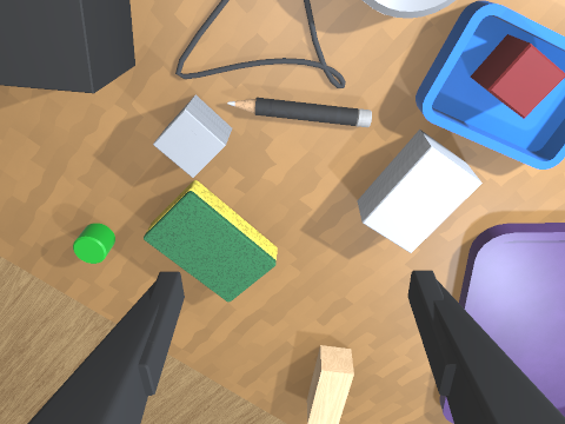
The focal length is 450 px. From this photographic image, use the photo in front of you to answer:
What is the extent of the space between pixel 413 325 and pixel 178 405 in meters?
1.290

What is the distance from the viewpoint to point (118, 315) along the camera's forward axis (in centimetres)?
43.6

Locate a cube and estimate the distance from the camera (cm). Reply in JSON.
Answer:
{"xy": [193, 137], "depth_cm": 30.4}

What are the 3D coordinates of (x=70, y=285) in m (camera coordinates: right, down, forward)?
(-0.196, 0.068, 0.419)

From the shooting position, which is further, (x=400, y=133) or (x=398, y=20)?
(x=400, y=133)

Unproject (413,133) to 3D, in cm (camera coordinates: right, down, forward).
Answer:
(9.8, -5.8, 33.4)

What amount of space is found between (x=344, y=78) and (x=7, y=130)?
256 millimetres

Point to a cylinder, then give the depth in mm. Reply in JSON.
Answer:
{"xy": [94, 243], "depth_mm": 366}

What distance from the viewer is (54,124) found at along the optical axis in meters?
0.341

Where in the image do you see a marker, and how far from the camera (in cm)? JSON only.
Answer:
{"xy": [306, 111], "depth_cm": 31.6}

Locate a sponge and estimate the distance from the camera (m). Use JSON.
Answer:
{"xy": [211, 242], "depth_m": 0.359}

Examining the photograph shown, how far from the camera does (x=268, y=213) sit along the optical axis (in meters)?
0.373

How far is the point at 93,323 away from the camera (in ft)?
4.365

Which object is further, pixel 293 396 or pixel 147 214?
pixel 293 396

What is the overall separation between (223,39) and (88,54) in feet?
0.313

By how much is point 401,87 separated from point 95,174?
24.4cm

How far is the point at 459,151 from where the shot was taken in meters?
0.339

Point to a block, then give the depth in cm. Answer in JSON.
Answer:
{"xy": [417, 192], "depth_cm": 31.8}

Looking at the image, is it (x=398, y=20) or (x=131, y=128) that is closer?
(x=398, y=20)

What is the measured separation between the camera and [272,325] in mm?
435

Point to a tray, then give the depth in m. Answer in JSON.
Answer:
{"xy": [492, 117], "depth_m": 0.322}

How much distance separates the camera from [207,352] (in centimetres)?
45.7

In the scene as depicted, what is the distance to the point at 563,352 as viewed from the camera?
434 millimetres
